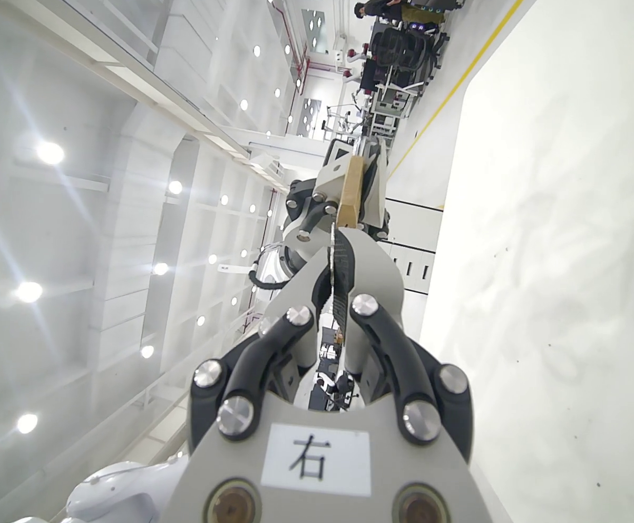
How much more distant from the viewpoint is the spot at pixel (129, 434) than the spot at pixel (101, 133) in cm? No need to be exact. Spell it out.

one hundred twelve centimetres

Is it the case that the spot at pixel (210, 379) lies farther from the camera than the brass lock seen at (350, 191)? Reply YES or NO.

NO

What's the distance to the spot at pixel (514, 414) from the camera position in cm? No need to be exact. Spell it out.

twenty-four centimetres

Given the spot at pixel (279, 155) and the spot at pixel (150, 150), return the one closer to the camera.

the spot at pixel (150, 150)

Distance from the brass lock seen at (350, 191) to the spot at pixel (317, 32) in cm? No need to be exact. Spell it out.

seven hundred eleven centimetres

